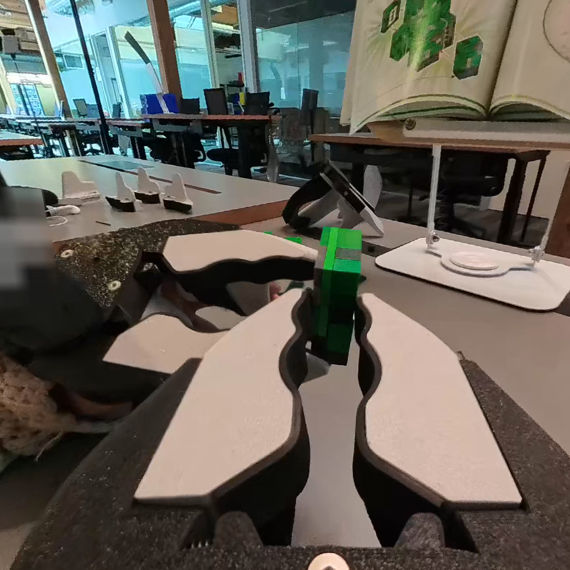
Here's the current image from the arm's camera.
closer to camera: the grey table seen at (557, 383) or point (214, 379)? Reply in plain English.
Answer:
When the grey table seen at (557, 383) and point (214, 379) are compared by distance to the camera, the closer is point (214, 379).
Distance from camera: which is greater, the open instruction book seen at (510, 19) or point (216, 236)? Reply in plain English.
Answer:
Of the open instruction book seen at (510, 19) and point (216, 236), the one farther from the camera is the open instruction book seen at (510, 19).
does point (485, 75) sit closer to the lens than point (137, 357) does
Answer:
nope
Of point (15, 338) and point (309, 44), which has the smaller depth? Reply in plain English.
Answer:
Between point (15, 338) and point (309, 44), the one that comes first in depth is point (15, 338).
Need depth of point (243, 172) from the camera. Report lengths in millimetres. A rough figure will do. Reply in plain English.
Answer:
The depth of point (243, 172) is 3465 millimetres.
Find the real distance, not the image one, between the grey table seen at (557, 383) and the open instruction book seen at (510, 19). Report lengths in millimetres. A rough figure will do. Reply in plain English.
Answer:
The estimated distance from the open instruction book seen at (510, 19) to the grey table seen at (557, 383) is 358 millimetres.
